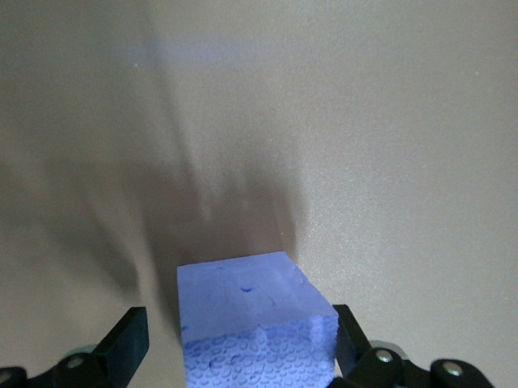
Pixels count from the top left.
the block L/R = Right.
